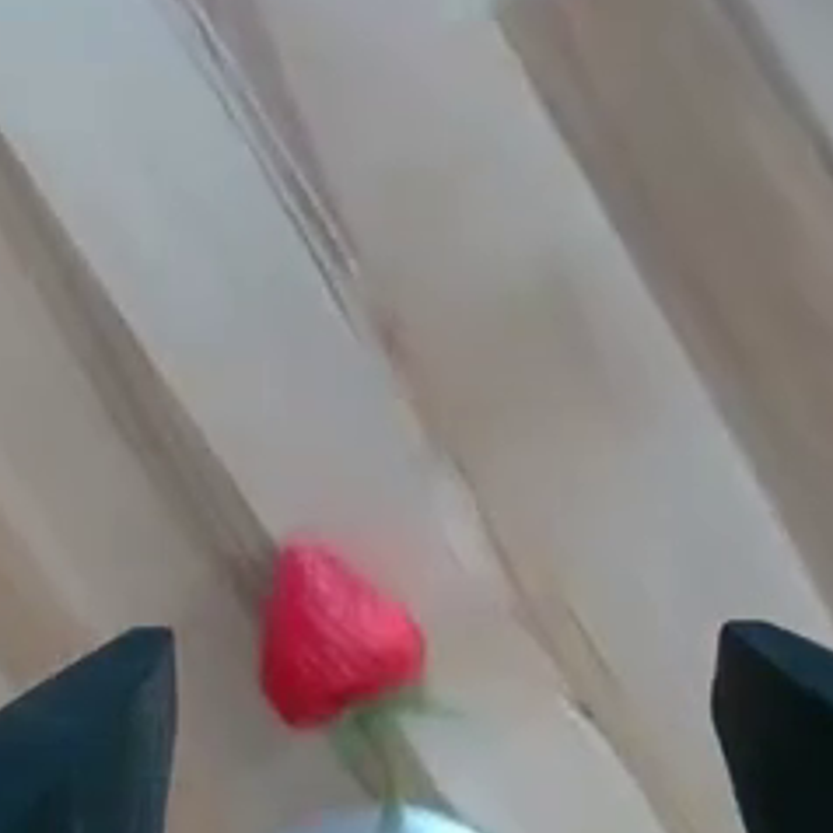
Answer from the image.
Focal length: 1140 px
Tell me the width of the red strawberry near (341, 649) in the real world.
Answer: 0.030 meters
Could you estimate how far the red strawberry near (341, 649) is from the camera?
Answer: 0.207 meters
